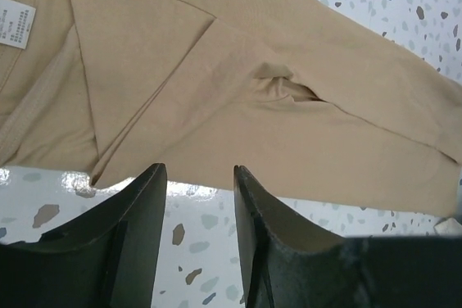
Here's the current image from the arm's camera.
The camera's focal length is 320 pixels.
the white tag horizontal offset from tool tip: Left 5.5 in.
end effector to the white tag axial: 4.8 in.
